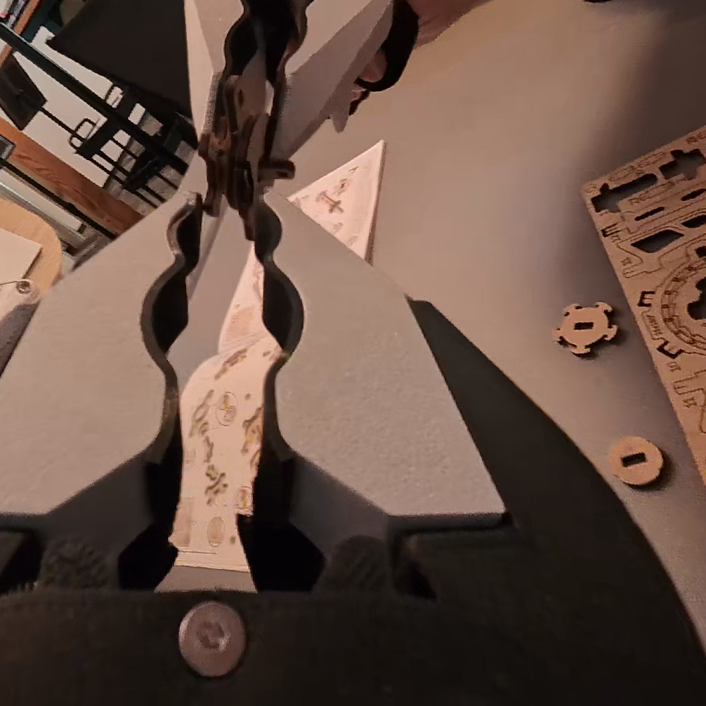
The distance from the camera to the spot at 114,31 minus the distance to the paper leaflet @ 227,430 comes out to 0.58 m.
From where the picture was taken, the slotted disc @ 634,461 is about 0.22 m away.
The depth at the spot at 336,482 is 0.07 m.
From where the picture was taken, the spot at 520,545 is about 0.07 m away.
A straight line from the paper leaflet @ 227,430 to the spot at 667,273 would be 0.24 m long.
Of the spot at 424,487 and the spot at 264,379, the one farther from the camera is the spot at 264,379.
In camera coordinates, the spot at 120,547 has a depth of 0.08 m.
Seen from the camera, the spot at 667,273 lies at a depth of 0.24 m.
